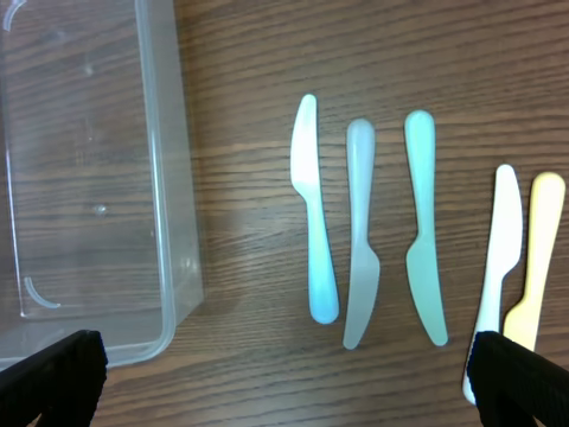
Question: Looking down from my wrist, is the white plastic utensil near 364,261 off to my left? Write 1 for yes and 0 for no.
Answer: 0

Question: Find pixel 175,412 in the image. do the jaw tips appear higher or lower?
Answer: Higher.

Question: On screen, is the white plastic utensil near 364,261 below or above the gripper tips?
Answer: Above.

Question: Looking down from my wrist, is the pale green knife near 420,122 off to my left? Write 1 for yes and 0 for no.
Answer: 0

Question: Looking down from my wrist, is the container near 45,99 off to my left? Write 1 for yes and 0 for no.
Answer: 1

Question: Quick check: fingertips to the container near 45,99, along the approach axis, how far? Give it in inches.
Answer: 10.5 in.

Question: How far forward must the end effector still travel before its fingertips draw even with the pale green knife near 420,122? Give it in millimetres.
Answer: 223 mm.

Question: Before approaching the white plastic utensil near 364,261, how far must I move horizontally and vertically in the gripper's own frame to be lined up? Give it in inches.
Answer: Right by 2.5 in and down by 3.4 in.

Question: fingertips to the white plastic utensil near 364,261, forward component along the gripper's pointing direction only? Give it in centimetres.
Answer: 18.1 cm.

